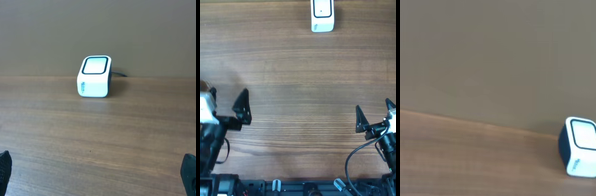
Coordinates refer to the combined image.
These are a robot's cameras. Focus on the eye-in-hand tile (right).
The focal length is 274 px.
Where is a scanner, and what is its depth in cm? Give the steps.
Pixel: (583, 146)
Edges: (582, 118), (582, 176)
Apparent span = 176 - 118 = 58 px
Physical span ≈ 13.9 cm
Depth = focal length · physical span / apparent span = 274 · 13.9 / 58 = 65.7 cm
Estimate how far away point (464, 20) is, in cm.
54.6
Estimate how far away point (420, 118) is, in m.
0.63
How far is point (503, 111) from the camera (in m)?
0.68
